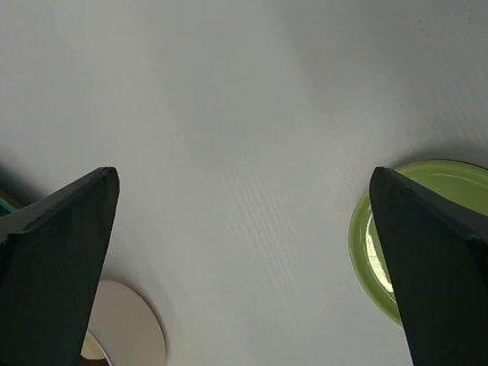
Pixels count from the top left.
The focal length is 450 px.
[request] Check whether the lid @ column 476, row 188 lies right of the TCP. True or false?
[reply] True
[request] Measured only along the gripper's pointing direction, how far away from the fingertips is the lid @ column 476, row 188?
[reply] 4.5 cm
